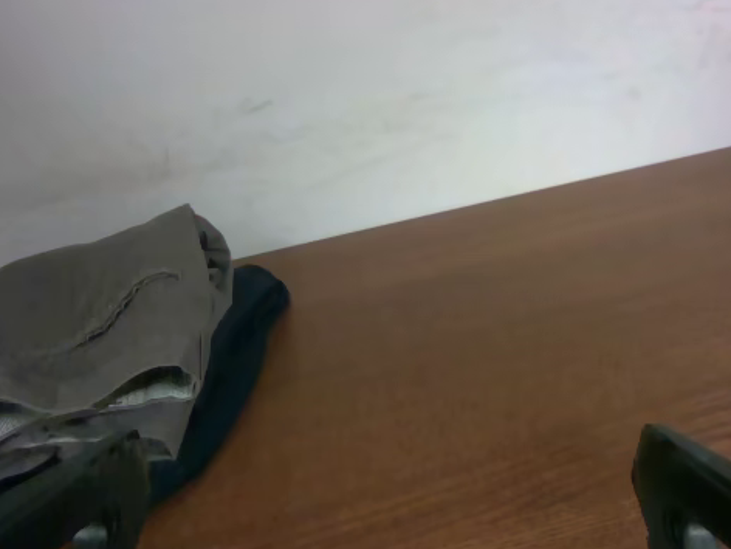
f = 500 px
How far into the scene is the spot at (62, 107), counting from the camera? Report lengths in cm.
53.7 cm

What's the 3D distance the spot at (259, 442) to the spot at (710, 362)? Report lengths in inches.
12.4 in

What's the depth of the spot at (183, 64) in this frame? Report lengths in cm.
53.0 cm

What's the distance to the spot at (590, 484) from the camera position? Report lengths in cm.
27.1 cm

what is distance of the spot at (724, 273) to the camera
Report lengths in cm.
41.3 cm

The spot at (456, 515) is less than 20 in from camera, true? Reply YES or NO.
YES

